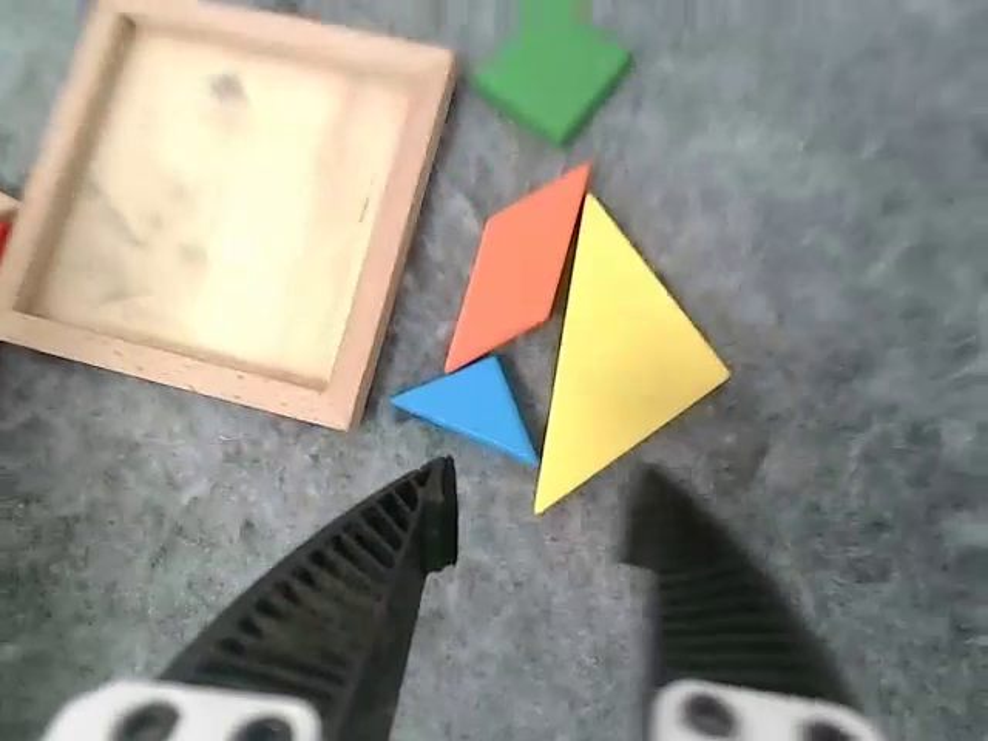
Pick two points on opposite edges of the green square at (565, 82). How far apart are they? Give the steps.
Real span ~ 3.5 cm
Edges: (513, 39), (595, 107)
Span in the image = sqrt((595 - 513)**2 + (107 - 39)**2) = 107 px
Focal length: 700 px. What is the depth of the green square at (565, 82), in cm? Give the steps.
Distance from the camera = focal length * real span / span in the image = 700 * 3.5 / 107 = 22.9 cm
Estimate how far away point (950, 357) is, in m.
0.199
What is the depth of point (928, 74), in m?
0.209
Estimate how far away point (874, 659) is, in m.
0.193
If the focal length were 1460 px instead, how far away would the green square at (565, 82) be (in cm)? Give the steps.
Distance from the camera = focal length * real span / span in the image = 1460 * 3.5 / 107 = 47.8 cm
